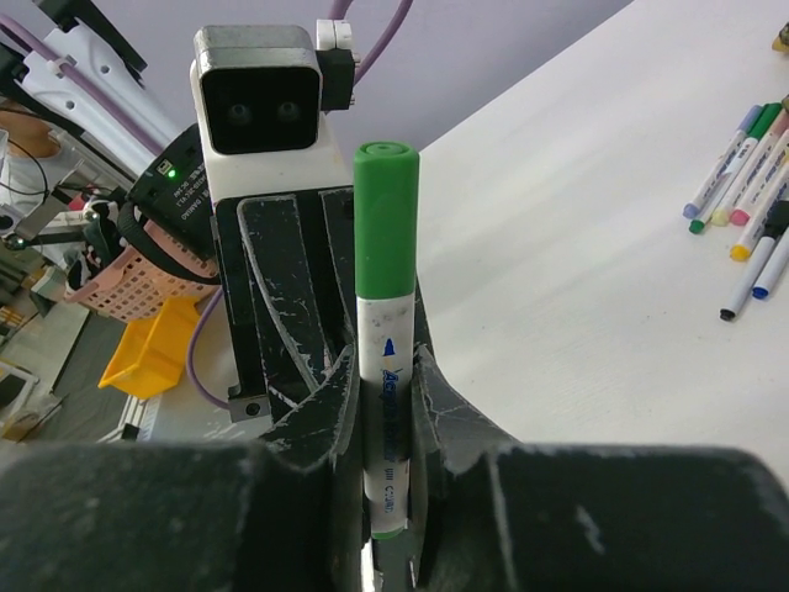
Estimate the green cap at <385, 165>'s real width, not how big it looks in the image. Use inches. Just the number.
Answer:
0.5
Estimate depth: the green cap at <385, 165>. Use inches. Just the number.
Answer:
3.3
